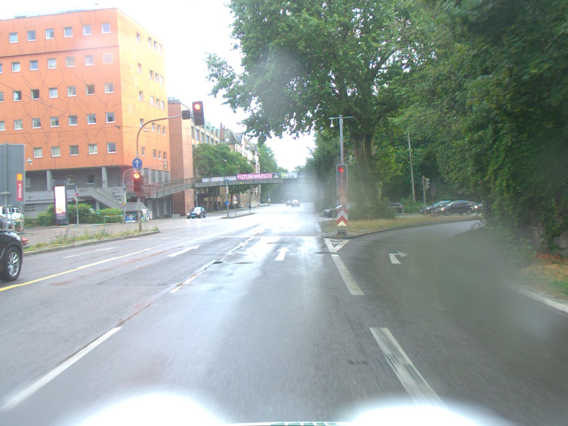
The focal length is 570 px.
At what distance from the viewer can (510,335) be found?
6.80m

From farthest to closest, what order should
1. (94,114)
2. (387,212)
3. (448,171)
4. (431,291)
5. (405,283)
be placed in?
(94,114)
(387,212)
(448,171)
(405,283)
(431,291)

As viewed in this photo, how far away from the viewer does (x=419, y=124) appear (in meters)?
21.0

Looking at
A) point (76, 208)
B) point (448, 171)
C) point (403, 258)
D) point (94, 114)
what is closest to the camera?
point (403, 258)

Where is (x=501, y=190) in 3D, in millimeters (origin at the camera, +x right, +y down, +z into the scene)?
(6188, -615, 16312)

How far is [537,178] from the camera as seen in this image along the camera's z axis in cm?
1594

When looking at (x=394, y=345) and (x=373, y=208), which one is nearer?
(x=394, y=345)

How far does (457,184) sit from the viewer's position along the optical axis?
21923 millimetres

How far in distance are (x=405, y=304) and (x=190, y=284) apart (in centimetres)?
427

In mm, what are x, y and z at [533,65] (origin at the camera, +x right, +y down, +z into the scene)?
(4547, -2558, 10420)

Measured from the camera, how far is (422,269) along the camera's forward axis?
14.1m

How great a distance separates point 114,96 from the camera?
260 feet

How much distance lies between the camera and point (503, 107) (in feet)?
39.5

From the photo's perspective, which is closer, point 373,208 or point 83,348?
point 83,348

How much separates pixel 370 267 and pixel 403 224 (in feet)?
75.2

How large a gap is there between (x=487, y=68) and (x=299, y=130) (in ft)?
96.6

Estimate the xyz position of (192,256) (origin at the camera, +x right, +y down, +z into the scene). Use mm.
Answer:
(-2771, 1256, 17368)

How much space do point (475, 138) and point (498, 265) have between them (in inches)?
199

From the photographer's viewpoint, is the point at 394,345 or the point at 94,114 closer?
the point at 394,345

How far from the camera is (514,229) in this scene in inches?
649

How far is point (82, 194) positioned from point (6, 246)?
226 feet

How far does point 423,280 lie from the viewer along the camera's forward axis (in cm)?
1194

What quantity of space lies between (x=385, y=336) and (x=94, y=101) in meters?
79.8
